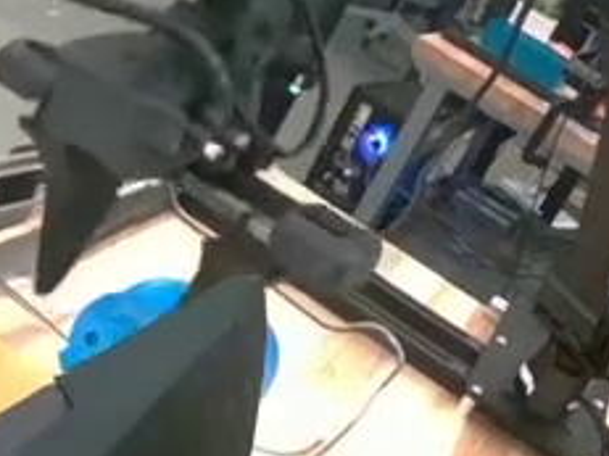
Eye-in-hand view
[request] Which is the more distant of the point at (220, 170) and the point at (388, 401)?
[reply] The point at (388, 401), it's more distant.
[request] What depth does the camera see the point at (483, 180) at?
[reply] 308.6 cm or so.
[request] Need depth of the point at (481, 391) from the camera.
[reply] It's 72.3 cm away.
[request] Please estimate how far the point at (481, 391) lies from the point at (159, 338).
[reply] Looks like 67.0 cm.
[request] Compute the norm of the vector from the point at (562, 438) to the point at (483, 180).
[reply] Roughly 244.1 cm.
[request] Distance from camera to the point at (299, 296): does it exceed 100 cm?
[reply] no
[request] For this image, is the camera closer to the point at (562, 438) or not, when compared with the point at (159, 338)?
[reply] no
[request] Between the point at (220, 170) and the point at (299, 296), what's the distance?
[reply] I get 41.4 cm.
